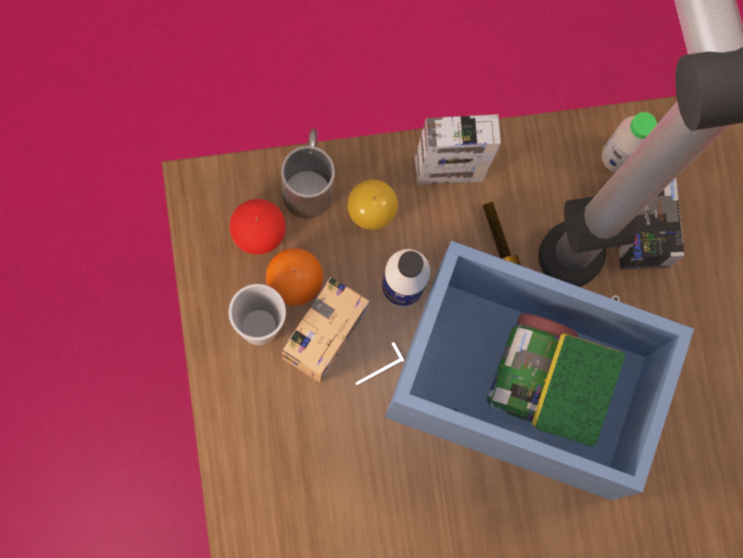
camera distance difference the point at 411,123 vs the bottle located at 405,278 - 110 cm.
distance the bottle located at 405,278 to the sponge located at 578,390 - 24 cm.
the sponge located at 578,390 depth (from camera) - 166 cm.
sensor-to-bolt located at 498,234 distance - 184 cm.
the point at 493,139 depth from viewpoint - 170 cm.
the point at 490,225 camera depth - 184 cm.
